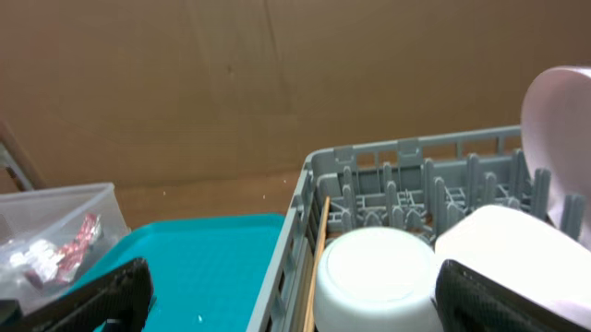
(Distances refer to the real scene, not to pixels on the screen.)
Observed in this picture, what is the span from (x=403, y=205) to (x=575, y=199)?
7.55 inches

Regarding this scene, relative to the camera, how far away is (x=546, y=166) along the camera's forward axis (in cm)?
31.7

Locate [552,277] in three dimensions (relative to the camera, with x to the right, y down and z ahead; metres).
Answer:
(0.171, 0.074, 0.195)

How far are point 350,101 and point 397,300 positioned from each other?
428 mm

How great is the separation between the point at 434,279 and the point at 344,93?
417 mm

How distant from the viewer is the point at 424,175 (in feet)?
1.433

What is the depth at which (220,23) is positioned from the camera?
0.556 m

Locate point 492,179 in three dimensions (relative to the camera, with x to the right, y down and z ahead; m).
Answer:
(0.214, 0.016, 0.319)

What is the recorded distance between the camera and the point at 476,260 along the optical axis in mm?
216

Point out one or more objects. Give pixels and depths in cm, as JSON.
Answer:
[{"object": "wooden chopstick", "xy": [321, 234], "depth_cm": 40.0}]

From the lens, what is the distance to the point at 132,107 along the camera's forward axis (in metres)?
0.673

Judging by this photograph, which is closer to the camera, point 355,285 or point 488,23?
point 355,285

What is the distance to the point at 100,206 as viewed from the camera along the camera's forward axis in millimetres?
471

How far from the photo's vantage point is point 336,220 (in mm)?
430

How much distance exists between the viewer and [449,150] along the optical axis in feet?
1.404

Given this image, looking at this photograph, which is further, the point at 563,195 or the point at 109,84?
the point at 109,84

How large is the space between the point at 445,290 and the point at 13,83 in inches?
38.48

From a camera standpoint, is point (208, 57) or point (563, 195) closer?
point (563, 195)
